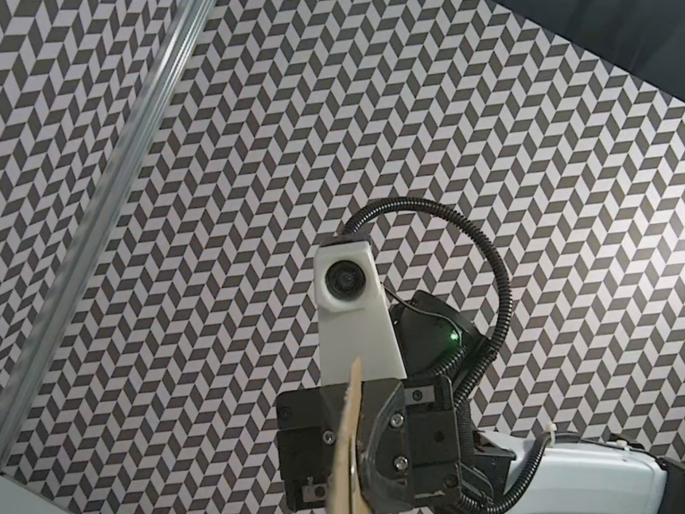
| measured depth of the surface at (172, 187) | 86.0 centimetres. |
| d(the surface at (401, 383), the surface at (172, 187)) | 66.7 centimetres. |
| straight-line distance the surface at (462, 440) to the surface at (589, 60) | 71.8 centimetres. |
